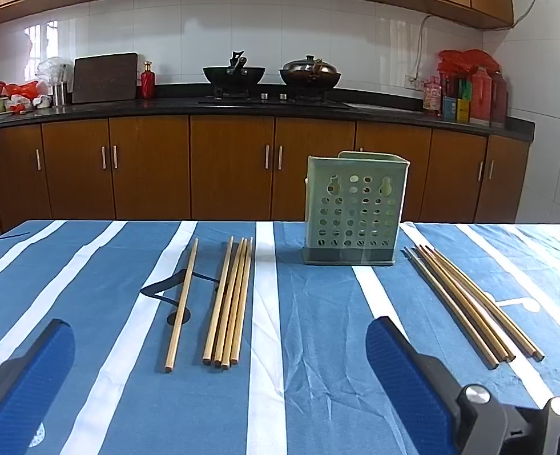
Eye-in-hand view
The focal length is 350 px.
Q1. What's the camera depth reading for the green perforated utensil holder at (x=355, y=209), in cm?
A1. It's roughly 44 cm from the lens.

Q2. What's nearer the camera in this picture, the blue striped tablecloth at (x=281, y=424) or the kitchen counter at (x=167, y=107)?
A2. The blue striped tablecloth, by the look of it.

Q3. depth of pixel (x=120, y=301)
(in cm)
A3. Pixel (x=120, y=301) sits about 36 cm away.

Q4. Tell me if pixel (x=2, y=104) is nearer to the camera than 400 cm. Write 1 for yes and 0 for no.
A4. 1

